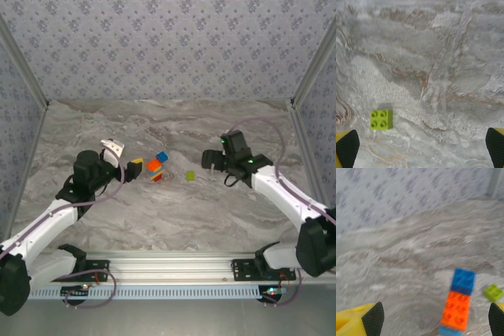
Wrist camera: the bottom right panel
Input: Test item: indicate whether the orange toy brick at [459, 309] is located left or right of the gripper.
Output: right
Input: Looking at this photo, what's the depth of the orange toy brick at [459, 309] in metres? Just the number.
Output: 0.197
